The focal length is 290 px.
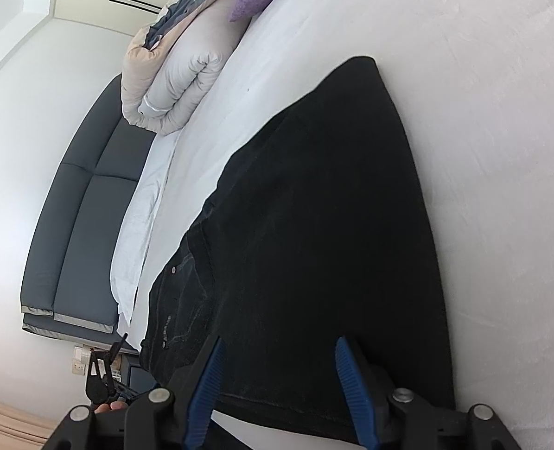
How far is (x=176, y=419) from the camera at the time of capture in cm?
6.0

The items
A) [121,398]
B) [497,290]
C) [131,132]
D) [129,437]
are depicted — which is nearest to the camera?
[129,437]

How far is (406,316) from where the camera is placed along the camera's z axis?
0.311ft

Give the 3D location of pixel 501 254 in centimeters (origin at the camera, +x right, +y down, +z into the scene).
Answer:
(7.8, 0.7, 7.6)

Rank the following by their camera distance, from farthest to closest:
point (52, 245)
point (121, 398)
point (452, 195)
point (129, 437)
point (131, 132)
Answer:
point (131, 132) → point (52, 245) → point (121, 398) → point (452, 195) → point (129, 437)

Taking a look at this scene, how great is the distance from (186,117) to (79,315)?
3.603 feet

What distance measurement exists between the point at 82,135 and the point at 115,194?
0.510m

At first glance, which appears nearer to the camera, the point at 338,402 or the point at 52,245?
the point at 338,402

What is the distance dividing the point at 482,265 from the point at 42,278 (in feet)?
5.397

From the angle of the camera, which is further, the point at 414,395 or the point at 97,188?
the point at 97,188

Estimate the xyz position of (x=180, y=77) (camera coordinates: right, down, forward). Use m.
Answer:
(-0.377, -0.601, 0.972)

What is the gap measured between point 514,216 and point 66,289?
1.599 metres

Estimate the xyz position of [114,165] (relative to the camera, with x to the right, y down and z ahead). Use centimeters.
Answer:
(-96.3, -38.7, 147.7)

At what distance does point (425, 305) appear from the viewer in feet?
0.301

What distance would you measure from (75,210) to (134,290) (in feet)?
2.446

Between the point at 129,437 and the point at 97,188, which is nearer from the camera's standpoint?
the point at 129,437

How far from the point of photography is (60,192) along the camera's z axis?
1246mm

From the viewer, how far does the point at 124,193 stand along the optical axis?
4.747ft

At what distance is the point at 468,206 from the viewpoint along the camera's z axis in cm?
9.3

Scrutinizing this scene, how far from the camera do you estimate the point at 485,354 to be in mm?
69

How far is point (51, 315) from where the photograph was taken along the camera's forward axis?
3.480ft

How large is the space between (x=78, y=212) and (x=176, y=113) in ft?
2.497

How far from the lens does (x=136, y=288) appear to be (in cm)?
93.5
